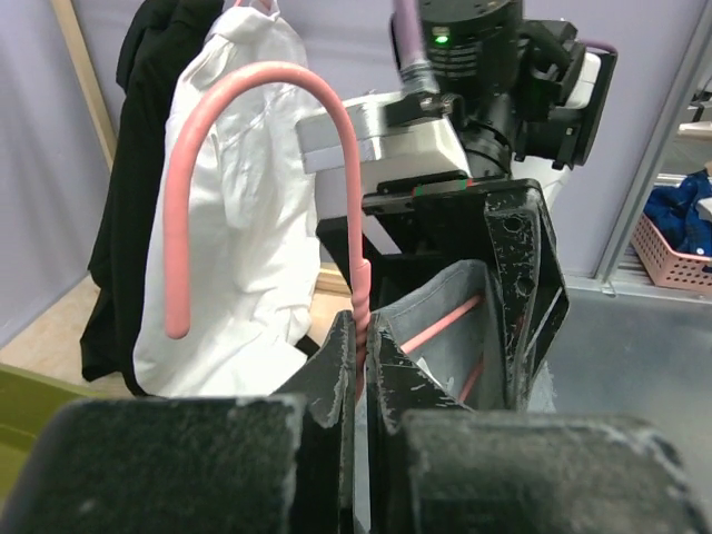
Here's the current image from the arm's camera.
### Does the spot at pixel 516,319 appear deeper in the image than the spot at pixel 392,120?
yes

### The spot at pixel 175,349 or the spot at pixel 302,172, farther from camera?
the spot at pixel 302,172

### Between the spot at pixel 612,31 and the spot at pixel 71,317, which is nearer the lens?
the spot at pixel 612,31

### Is the camera more than 15 inches away from the spot at pixel 111,234?
yes

